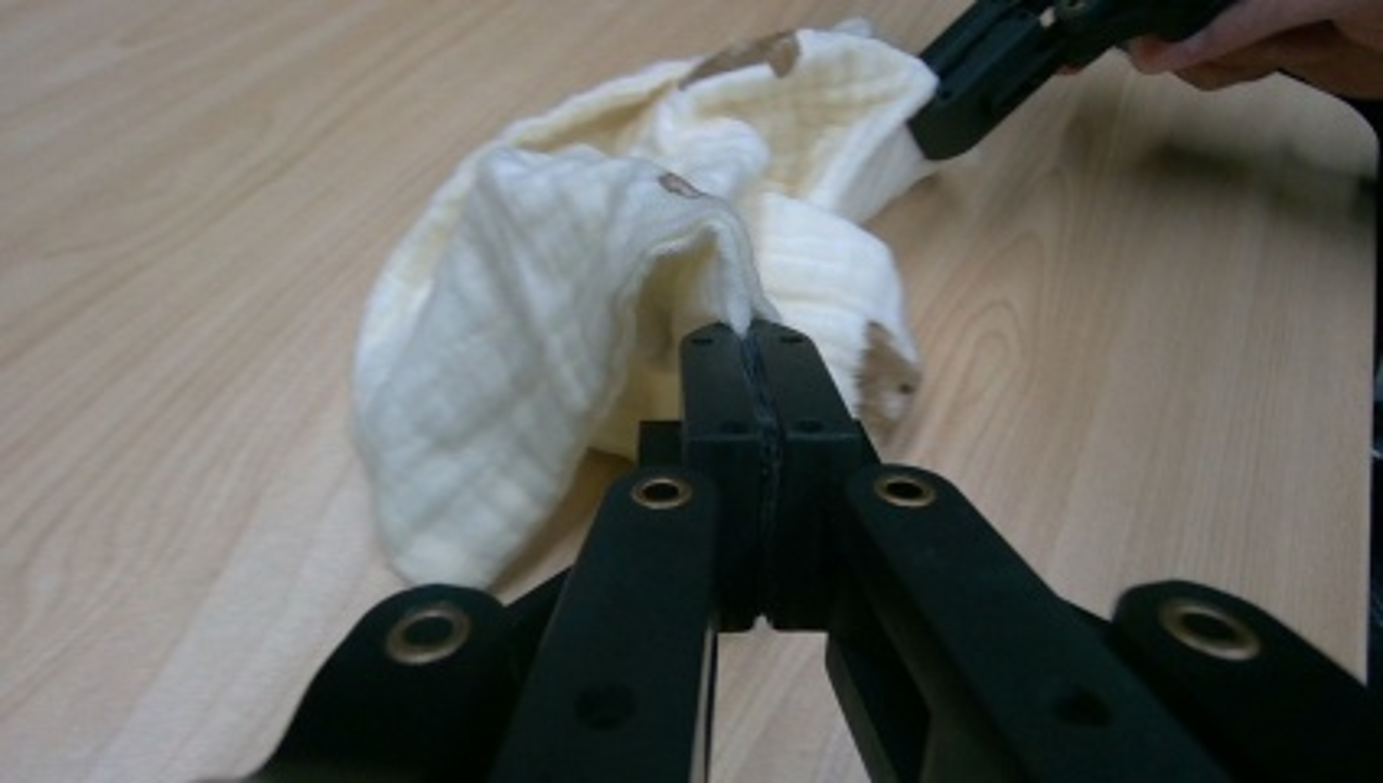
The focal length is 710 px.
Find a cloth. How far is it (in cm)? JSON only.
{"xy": [650, 216], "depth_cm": 13.6}
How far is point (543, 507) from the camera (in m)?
0.159
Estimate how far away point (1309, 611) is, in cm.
18.5
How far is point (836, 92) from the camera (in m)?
0.192
